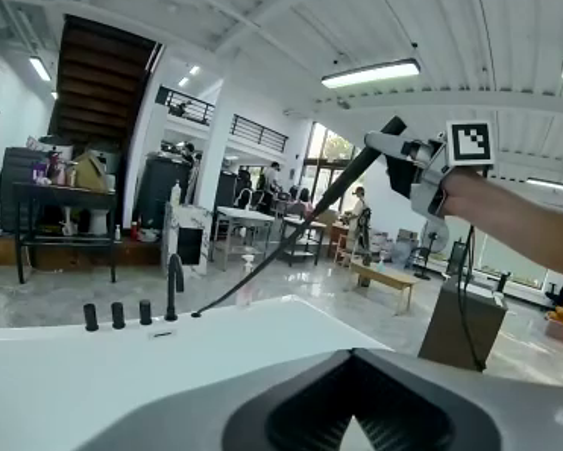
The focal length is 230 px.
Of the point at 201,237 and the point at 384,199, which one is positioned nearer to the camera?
the point at 201,237

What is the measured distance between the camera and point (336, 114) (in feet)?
12.589

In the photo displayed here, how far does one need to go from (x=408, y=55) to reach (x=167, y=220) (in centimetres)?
322.3

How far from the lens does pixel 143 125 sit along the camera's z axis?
2.834 meters

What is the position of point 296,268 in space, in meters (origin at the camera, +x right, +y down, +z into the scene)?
(0.245, 0.725, 3.897)

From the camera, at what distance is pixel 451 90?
2080 mm

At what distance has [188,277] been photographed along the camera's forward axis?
2.710 meters

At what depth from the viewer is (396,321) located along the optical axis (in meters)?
2.375

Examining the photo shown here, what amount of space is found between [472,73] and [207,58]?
3177mm

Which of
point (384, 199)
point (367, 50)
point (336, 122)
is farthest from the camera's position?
point (384, 199)

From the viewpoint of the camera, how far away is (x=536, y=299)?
2906 millimetres

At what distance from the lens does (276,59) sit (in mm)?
2832

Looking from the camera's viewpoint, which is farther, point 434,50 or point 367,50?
point 367,50

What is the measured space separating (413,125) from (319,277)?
3.134 m

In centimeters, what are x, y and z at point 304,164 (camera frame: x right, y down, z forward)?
(61.5, -175.9, 656.1)

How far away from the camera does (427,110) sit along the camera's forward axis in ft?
9.113

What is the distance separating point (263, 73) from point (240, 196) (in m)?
1.922

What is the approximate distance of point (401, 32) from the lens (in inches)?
63.94

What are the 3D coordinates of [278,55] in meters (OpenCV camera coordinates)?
(-0.146, -2.218, 2.713)

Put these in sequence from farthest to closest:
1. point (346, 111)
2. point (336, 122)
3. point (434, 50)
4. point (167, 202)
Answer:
point (336, 122), point (346, 111), point (167, 202), point (434, 50)

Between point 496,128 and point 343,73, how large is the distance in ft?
8.012

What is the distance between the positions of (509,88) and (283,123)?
20.911ft
